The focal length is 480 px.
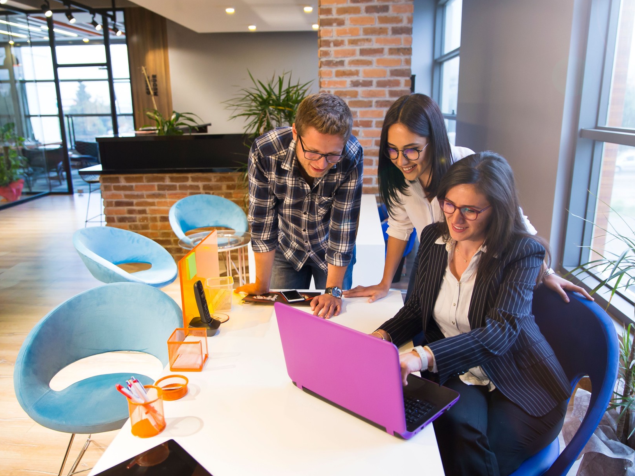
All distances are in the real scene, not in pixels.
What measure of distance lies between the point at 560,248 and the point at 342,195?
1.59 meters

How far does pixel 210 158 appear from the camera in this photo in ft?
17.3

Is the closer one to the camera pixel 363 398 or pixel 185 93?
pixel 363 398

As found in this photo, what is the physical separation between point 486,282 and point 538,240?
0.68 ft

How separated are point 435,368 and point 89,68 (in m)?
9.88

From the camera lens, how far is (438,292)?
5.30ft

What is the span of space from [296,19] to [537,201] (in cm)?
608

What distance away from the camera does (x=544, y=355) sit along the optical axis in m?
1.42

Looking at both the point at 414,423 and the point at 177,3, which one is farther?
the point at 177,3

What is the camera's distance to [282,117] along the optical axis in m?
4.36

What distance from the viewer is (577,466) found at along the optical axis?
208 centimetres

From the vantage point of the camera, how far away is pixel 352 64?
385 cm

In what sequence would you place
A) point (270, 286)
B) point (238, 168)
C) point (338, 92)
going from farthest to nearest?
point (238, 168), point (338, 92), point (270, 286)

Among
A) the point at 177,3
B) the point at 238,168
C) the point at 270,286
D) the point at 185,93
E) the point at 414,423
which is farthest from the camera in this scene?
the point at 185,93

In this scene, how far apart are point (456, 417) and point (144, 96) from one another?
31.4ft

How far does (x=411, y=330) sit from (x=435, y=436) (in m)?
0.45

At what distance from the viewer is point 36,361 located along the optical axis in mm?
1704

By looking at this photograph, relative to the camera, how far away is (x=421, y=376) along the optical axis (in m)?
1.46

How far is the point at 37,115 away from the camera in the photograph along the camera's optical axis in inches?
342

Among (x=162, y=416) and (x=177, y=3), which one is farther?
(x=177, y=3)

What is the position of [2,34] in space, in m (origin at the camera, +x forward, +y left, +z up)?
(7.83, 5.06, 3.26)

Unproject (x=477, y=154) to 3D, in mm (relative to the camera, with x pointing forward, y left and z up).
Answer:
(1552, -513, 269)

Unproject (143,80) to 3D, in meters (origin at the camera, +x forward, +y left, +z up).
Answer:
(9.54, 3.41, 3.09)
